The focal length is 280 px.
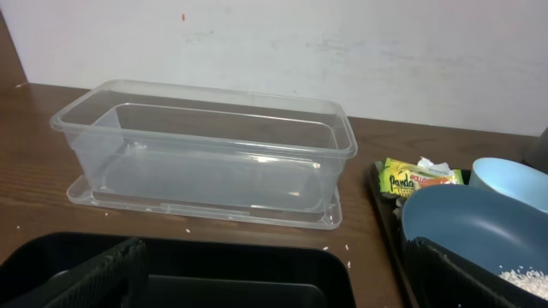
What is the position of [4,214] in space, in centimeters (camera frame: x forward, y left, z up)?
(30.1, 29.6, -6.5)

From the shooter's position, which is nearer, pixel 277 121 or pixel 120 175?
pixel 120 175

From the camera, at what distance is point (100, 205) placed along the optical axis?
32.3 centimetres

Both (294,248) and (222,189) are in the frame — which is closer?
(294,248)

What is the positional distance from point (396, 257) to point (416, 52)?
0.428m

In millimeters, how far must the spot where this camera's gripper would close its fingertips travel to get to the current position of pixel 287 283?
187

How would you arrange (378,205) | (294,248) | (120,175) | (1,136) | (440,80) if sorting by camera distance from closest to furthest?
(294,248) → (120,175) → (378,205) → (1,136) → (440,80)

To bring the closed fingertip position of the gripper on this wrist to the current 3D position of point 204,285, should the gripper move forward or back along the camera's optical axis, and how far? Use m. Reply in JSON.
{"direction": "forward", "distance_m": 0.157}

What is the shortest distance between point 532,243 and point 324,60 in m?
0.425

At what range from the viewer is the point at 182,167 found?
30.5 centimetres

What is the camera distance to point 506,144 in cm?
58.5

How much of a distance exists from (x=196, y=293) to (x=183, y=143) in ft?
0.463

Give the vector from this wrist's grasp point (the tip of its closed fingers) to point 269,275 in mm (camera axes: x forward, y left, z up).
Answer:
(160, 5, -77)

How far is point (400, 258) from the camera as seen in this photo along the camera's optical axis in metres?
0.291

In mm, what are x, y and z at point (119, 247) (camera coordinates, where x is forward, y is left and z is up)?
(80, 45, -27)

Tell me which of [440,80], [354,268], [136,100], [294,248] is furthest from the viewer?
[440,80]

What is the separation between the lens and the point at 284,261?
0.809ft

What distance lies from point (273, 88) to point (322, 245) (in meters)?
0.377

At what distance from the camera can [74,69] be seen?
0.580m

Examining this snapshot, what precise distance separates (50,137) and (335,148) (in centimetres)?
44.1

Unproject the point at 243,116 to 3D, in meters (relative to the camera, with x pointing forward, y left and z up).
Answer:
(0.390, 0.045, 0.053)

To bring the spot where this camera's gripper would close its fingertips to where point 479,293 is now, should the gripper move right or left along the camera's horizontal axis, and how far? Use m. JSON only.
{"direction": "right", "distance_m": 0.048}

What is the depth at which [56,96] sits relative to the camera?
1.841ft

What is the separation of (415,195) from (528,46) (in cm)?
47.4

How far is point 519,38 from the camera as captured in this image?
0.527 m

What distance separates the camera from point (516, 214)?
0.318 metres

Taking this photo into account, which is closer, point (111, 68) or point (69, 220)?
point (69, 220)
